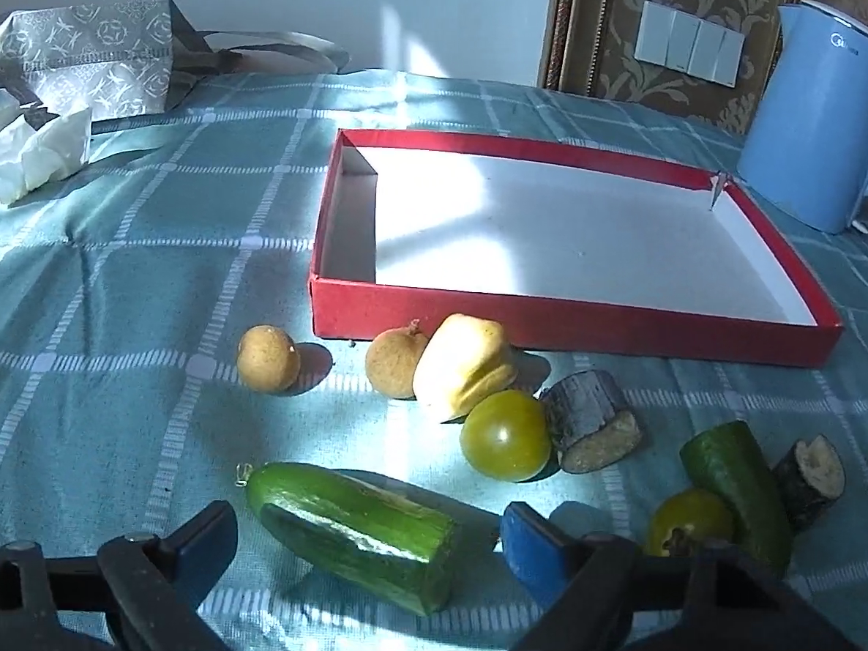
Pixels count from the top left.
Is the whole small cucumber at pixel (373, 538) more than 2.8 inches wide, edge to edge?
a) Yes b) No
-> b)
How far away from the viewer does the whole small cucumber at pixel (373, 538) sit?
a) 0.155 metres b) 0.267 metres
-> a)
